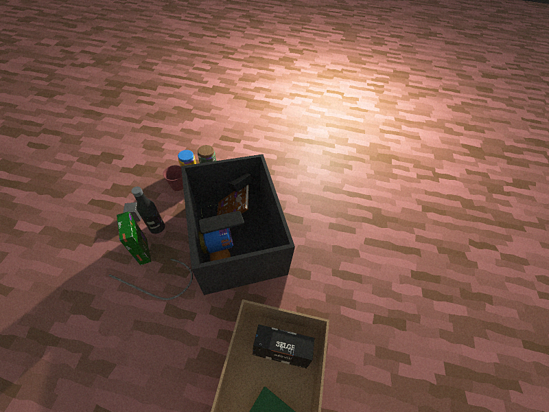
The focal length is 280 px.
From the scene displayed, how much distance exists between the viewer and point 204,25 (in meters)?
2.144

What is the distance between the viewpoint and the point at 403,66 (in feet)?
6.364

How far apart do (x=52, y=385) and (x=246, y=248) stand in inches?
26.46

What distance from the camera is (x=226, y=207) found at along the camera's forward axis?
1060 mm

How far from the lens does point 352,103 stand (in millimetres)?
1642

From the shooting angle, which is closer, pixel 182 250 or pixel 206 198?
pixel 182 250

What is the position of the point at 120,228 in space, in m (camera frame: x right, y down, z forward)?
(-0.481, 0.070, 0.859)

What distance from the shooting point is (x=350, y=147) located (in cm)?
141.0

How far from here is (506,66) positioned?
2.024m

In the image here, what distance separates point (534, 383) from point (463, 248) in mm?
456

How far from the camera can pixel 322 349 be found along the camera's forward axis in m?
0.779

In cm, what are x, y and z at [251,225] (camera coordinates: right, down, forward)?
(-9.2, 7.8, 110.4)

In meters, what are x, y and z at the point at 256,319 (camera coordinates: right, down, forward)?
(-0.059, 0.370, 0.896)

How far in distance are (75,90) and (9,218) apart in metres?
0.865

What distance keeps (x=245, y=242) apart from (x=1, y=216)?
0.954m

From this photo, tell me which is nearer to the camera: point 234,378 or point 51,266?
point 234,378

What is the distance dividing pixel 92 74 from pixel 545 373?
2.485 metres

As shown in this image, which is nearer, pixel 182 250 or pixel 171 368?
pixel 171 368

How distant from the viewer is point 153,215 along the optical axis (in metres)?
0.981

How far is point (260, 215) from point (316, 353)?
0.538 m

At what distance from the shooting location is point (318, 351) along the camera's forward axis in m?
0.824
